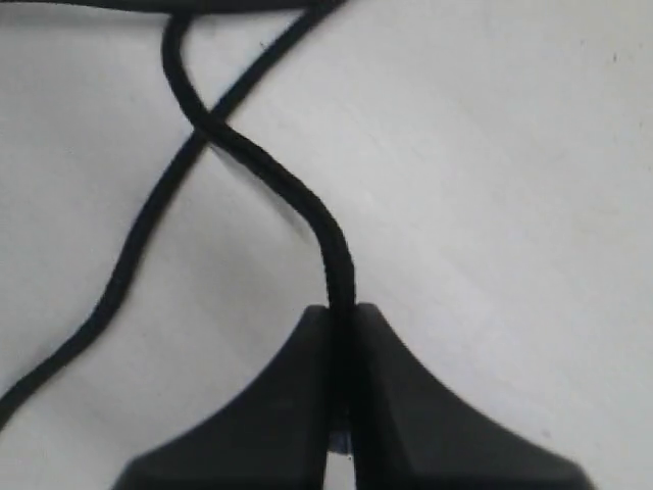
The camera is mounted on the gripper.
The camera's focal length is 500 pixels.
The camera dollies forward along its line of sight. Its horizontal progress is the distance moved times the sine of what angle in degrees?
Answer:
8 degrees.
